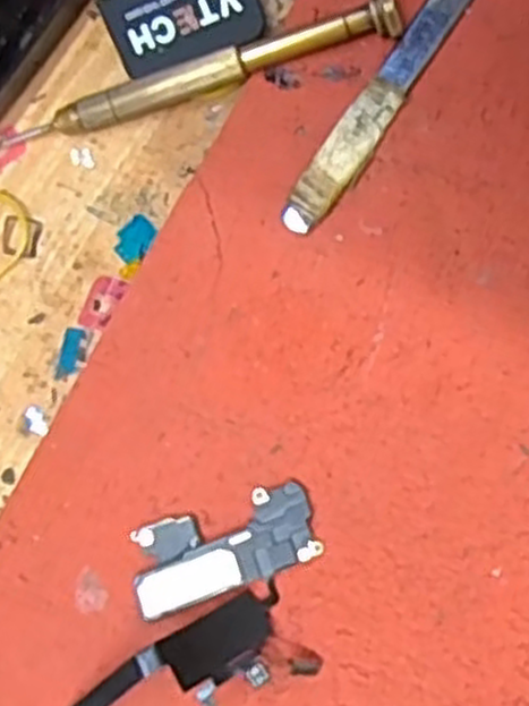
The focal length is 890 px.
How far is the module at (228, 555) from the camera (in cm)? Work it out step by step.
Endpoints: (134, 580), (313, 516)
Real size ~ 4.1 cm
Size in the image = sqrt((313 - 134)**2 + (580 - 516)**2) = 190 px
Depth = focal length * real size / size in the image = 890 * 4.1 / 190 = 19.2 cm
